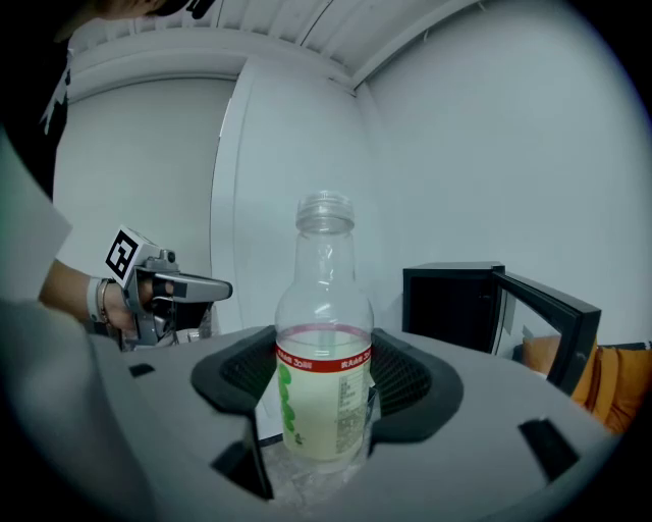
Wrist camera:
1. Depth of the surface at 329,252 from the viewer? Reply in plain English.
It's 8.6 centimeters away.
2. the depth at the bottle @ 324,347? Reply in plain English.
Roughly 7.2 centimeters from the viewpoint.
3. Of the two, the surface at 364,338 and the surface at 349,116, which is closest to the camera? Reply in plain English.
The surface at 364,338 is closer.
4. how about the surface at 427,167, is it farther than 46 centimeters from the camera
yes
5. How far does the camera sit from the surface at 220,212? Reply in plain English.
I'd say 55.2 centimeters.
